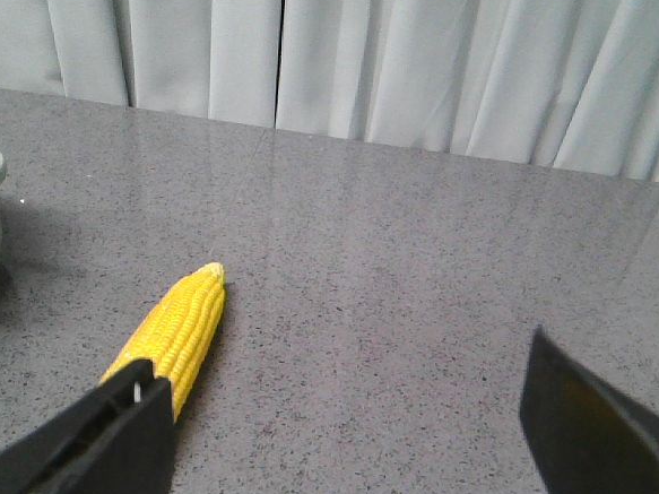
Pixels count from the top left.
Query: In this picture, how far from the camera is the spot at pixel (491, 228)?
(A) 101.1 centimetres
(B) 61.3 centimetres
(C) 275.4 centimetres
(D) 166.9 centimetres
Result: (B) 61.3 centimetres
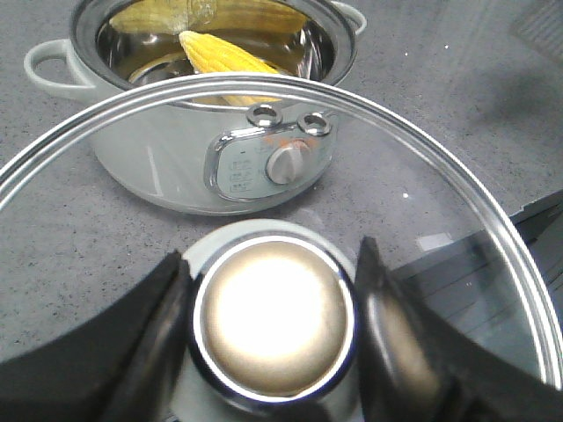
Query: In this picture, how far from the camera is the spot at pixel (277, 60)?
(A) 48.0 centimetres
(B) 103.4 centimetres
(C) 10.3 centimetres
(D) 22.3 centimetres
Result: (A) 48.0 centimetres
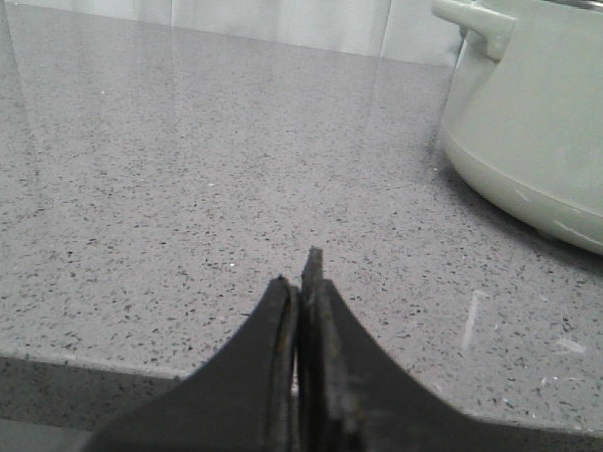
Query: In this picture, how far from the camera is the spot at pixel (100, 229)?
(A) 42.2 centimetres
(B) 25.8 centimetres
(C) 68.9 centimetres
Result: (B) 25.8 centimetres
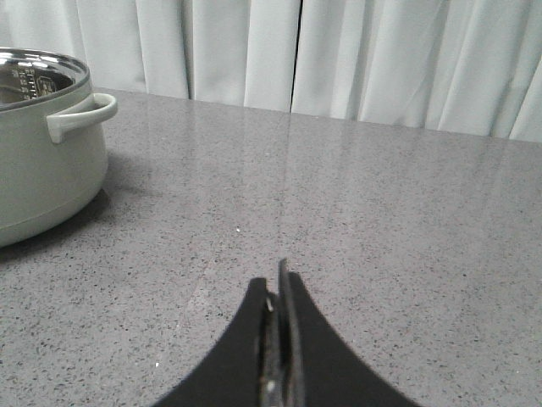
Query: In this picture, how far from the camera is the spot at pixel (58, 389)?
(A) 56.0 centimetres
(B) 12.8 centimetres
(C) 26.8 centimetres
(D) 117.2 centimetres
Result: (C) 26.8 centimetres
